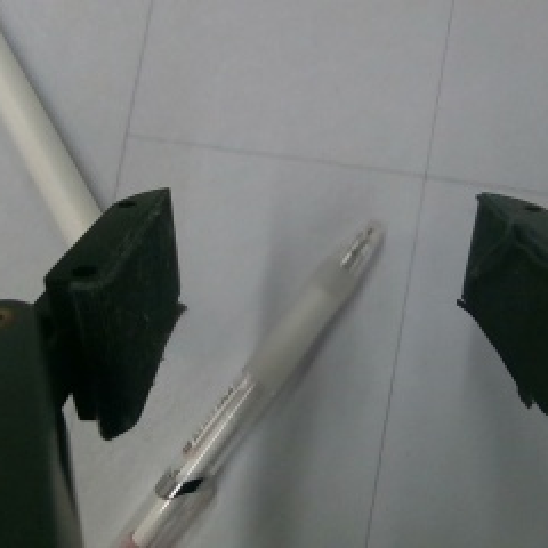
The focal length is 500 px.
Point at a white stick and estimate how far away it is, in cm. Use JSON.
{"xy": [53, 170], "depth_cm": 14.9}
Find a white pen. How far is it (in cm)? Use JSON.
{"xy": [181, 496], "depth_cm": 14.1}
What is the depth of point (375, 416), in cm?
14.1
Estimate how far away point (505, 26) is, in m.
0.14
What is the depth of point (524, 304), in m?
0.09
